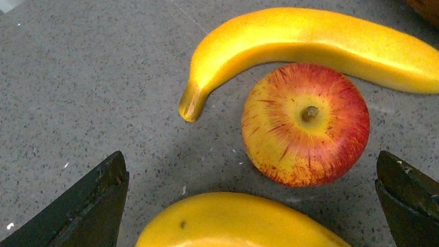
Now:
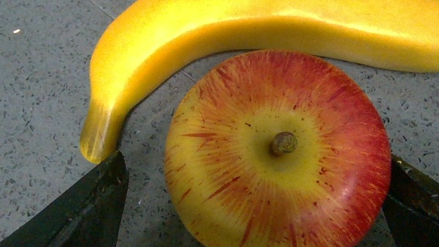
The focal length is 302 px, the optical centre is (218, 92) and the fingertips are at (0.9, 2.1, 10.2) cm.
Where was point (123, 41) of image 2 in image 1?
[216, 46]
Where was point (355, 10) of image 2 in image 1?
[367, 45]
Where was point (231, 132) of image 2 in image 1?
[284, 102]
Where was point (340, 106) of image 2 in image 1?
[344, 97]
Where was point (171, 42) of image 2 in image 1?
[246, 51]
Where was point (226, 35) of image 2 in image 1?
[281, 51]
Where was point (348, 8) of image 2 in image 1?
[363, 43]
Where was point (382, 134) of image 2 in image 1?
[365, 115]
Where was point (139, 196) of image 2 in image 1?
[211, 146]
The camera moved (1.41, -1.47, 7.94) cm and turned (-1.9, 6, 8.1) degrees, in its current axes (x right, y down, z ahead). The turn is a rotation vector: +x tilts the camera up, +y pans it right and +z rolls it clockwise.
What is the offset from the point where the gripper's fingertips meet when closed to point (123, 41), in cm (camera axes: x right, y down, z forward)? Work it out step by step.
In image 1: (216, 46)
Lens distortion: small
With the camera's turn undone = (216, 46) rotated by (1.9, -6, -8.1) degrees = (177, 38)
Parallax in x = 177 - 123 = 54 px
Pixels from centre = 177 - 218 = -41 px
Depth = (focal length × move right - pixels from centre × move ahead) / parallax = (302 × 1.41 - (-41) × 7.94) / 54 = (425.82 - (-325.54)) / 54 = 751.36 / 54 = 13.9 cm
Right of the camera = (x - centre x) × depth / focal length = (123 - 218) × 13.9 / 302 = -4.4 cm
Down from the camera = (y - centre y) × depth / focal length = (41 - 92) × 13.9 / 302 = -2.3 cm
From the fingertips = (right, down, depth) - fingertips = (-4.4, -2.3, 13.9) - (0.9, 2.1, 10.2) = (-5.3, -4.4, 3.7) cm
Between the fingers? no
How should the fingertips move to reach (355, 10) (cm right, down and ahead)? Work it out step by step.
In image 1: (367, 45)
Lens distortion: small
With the camera's turn undone = (367, 45) rotated by (1.9, -6, -8.1) degrees = (322, 19)
Parallax in x = 322 - 355 = -33 px
Pixels from centre = 322 - 218 = 104 px
Depth = (focal length × move right - pixels from centre × move ahead) / parallax = (302 × 1.41 - 104 × 7.94) / (-33) = (425.82 - 825.76) / (-33) = -399.94 / (-33) = 12.1 cm
Right of the camera = (x - centre x) × depth / focal length = (355 - 218) × 12.1 / 302 = 5.5 cm
Down from the camera = (y - centre y) × depth / focal length = (10 - 92) × 12.1 / 302 = -3.3 cm
From the fingertips = (right, down, depth) - fingertips = (5.5, -3.3, 12.1) - (0.9, 2.1, 10.2) = (4.6, -5.4, 1.9) cm
Between the fingers? no
